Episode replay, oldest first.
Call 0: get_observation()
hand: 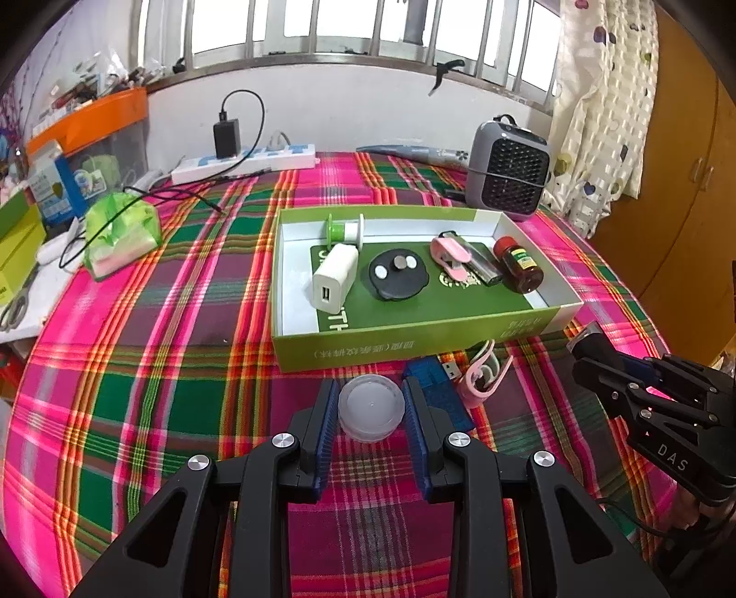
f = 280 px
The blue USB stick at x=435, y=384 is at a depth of 6 in.
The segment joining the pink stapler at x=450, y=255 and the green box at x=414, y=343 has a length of 4 in.
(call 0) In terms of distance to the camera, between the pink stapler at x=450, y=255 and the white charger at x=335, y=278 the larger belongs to the pink stapler.
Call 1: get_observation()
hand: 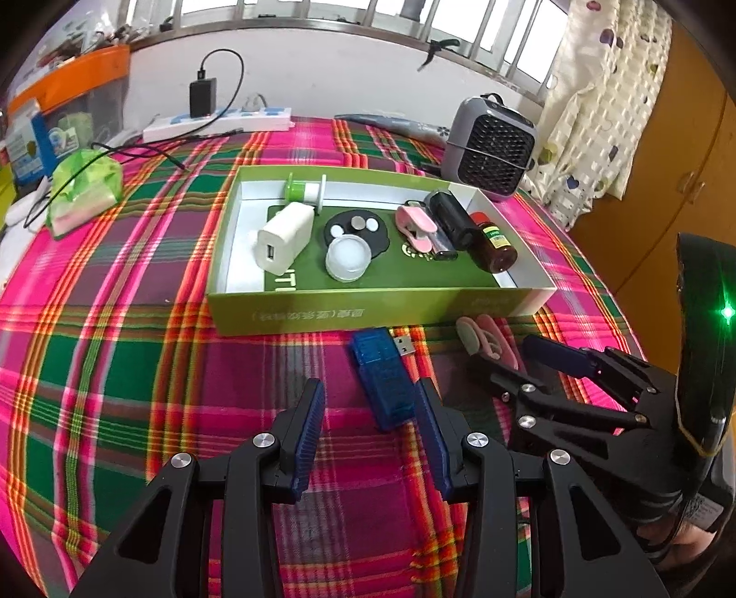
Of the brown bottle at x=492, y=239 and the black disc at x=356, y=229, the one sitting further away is the brown bottle.
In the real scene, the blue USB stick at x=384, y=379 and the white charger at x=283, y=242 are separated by 4 in, point to point.
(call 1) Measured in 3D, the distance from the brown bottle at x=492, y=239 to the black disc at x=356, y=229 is 5 in.
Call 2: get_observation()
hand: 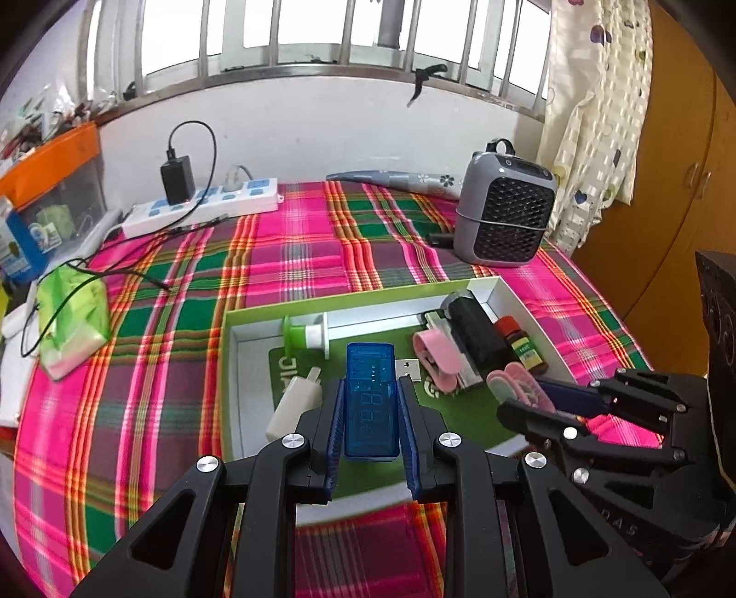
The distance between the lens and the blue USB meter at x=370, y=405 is 4 in.
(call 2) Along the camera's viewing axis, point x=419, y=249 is 12 in out.
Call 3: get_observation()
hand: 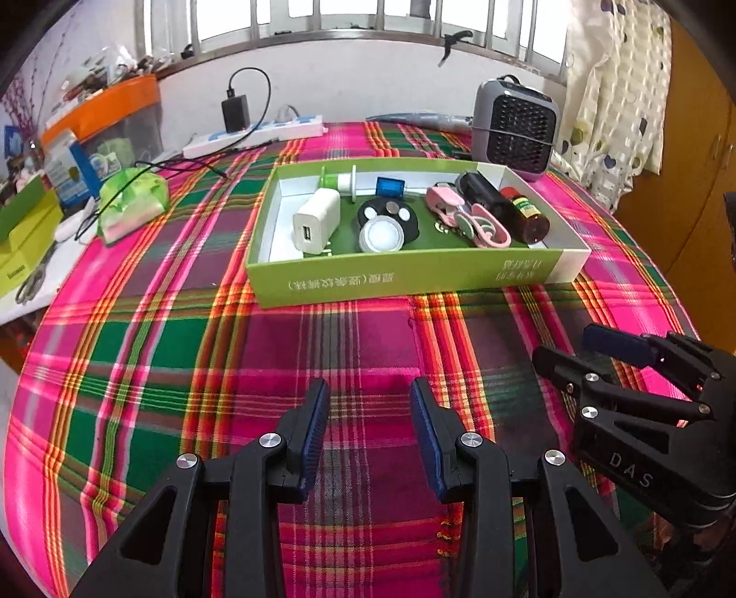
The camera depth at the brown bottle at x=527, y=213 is 8 in.
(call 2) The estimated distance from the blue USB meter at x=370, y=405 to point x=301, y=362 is 4 in.
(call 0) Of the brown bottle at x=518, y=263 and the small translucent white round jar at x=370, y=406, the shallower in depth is the small translucent white round jar.
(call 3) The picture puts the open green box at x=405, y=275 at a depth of 6 in.
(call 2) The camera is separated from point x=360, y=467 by 6 in.
